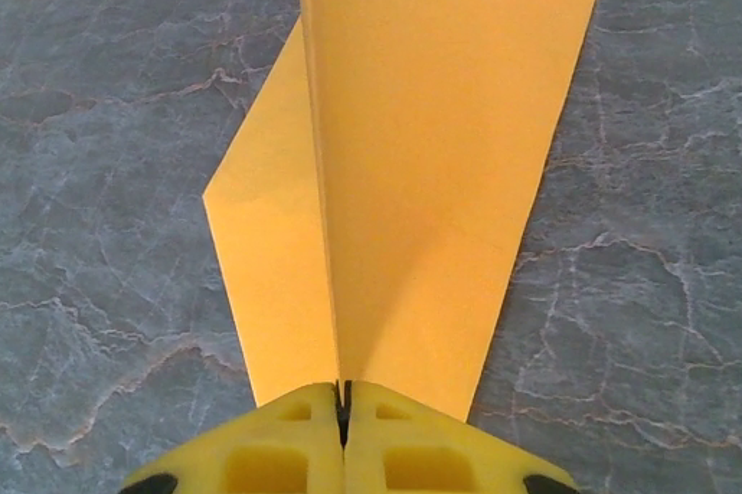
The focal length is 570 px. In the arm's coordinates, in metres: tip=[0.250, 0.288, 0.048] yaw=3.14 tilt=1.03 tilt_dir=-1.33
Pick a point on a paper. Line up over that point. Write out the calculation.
Paper: pixel (398, 190)
Going straight down, the gripper lands at: (408, 439)
Error right in the image ≈ 0.003 m
Error up in the image ≈ 0.056 m
Image right, in the arm's axes = (cos(yaw), sin(yaw)) = (cos(3.14), sin(3.14)) = (-1.000, 0.002)
Image up, in the arm's axes = (-sin(yaw), cos(yaw)) = (-0.002, -1.000)
Move = error right × image right + error up × image up = 0.003 × (-1.000, 0.002) + 0.056 × (-0.002, -1.000) = (-0.003, -0.056) m
Target = tip + move = (0.250, 0.288) + (-0.003, -0.056) = (0.247, 0.232) m
Length of the move = √((-0.003)² + (-0.056)²) = 0.056 m
Lined up before the move (within 0.02 m)? 0.056 ≥ 0.02, so no
